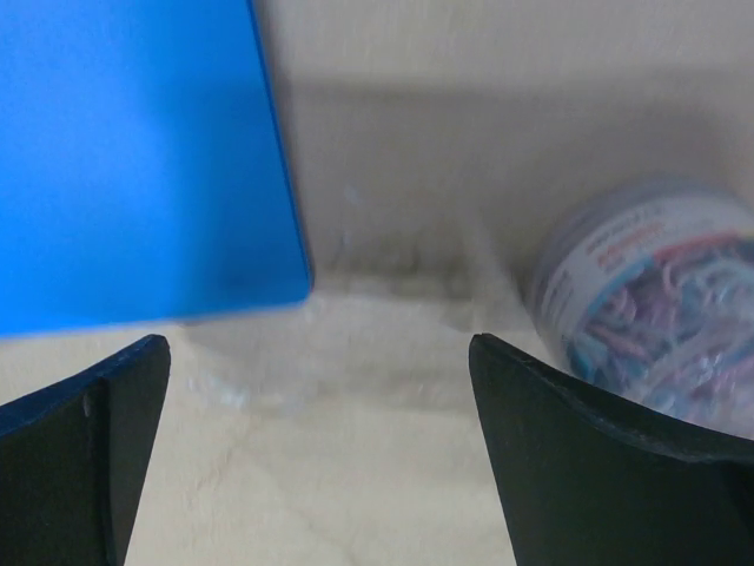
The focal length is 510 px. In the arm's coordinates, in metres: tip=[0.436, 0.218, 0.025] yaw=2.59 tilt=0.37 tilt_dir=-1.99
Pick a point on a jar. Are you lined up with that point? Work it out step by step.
Jar: at (663, 307)
Going straight down, the gripper lands at: (320, 324)
Error right in the image ≈ 0.073 m
Error up in the image ≈ 0.032 m
Image right, in the arm's axes = (cos(yaw), sin(yaw)) = (cos(2.59), sin(2.59)) = (-0.852, 0.524)
Image up, in the arm's axes = (-sin(yaw), cos(yaw)) = (-0.524, -0.852)
Move = error right × image right + error up × image up = 0.073 × (-0.852, 0.524) + 0.032 × (-0.524, -0.852) = (-0.079, 0.011) m
New position = tip + move = (0.436, 0.218) + (-0.079, 0.011) = (0.357, 0.229) m
Distance to move = √((-0.079)² + 0.011²) = 0.080 m
Lined up (within 0.02 m)? 0.080 ≥ 0.02, so no
